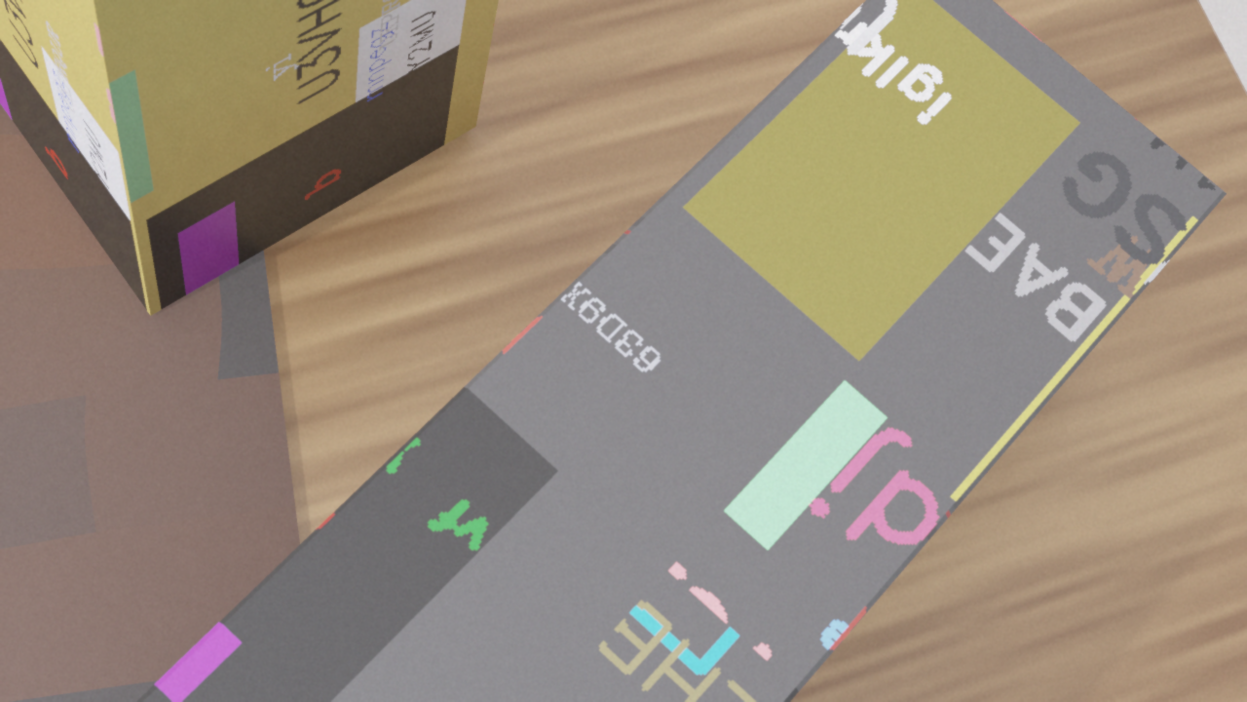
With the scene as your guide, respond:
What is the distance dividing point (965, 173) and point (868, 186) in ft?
0.057

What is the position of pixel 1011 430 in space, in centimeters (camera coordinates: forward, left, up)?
(29.6, -6.1, -1.2)

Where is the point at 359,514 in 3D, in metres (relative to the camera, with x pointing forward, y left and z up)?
(0.275, 0.038, -0.024)

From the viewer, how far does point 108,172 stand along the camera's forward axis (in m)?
0.308

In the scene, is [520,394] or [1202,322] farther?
[1202,322]

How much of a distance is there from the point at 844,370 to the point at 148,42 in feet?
0.379

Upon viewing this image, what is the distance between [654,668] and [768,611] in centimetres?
1.9

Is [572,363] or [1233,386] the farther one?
[1233,386]

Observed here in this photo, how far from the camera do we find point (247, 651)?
0.265 meters

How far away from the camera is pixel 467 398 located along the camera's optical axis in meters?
0.284

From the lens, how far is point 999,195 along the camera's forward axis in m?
0.312

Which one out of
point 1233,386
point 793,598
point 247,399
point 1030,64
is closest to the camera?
point 793,598

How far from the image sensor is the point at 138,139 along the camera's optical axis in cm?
29.1

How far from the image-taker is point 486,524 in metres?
0.277

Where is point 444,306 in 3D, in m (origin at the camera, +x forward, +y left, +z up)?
(0.363, 0.034, 0.009)

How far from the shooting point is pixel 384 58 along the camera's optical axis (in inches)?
12.73

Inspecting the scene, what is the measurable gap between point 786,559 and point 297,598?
0.237 ft

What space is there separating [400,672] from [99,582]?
88 millimetres

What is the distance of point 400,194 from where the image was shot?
1.215 ft

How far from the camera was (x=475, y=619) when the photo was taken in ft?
0.891

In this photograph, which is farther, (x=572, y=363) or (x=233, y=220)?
(x=233, y=220)

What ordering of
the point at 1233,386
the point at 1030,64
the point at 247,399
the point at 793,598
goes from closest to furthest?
the point at 793,598 < the point at 1030,64 < the point at 247,399 < the point at 1233,386
